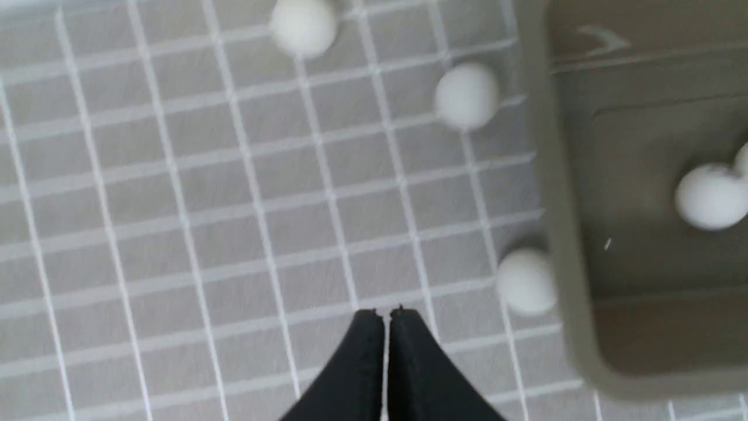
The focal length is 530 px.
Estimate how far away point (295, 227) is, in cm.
34.1
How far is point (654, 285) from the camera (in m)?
0.34
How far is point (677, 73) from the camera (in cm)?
34.6
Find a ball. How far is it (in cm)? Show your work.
Location: (468, 94)
Endpoints: (467, 63), (467, 130)
Apparent size = 130 - 63 = 67 px
True size ≈ 3.9 cm
Depth = focal length * true size / apparent size = 530 * 3.9 / 67 = 30.9 cm
